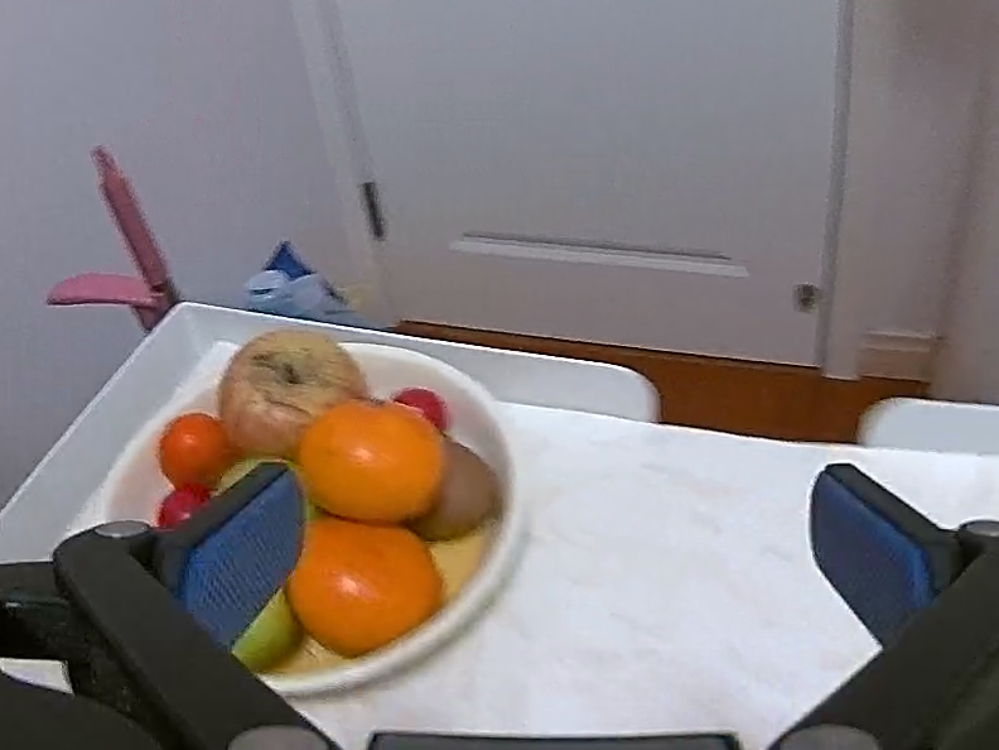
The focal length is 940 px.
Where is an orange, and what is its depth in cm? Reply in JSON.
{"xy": [365, 586], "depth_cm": 33.6}
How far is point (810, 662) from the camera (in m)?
0.34
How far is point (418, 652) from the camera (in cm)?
33.1
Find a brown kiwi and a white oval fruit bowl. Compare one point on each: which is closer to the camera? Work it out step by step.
Brown kiwi: at (471, 495), depth: about 39.6 cm
White oval fruit bowl: at (484, 575), depth: about 35.7 cm
Compare the depths: 35.7 < 39.6
Answer: white oval fruit bowl
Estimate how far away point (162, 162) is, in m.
1.15
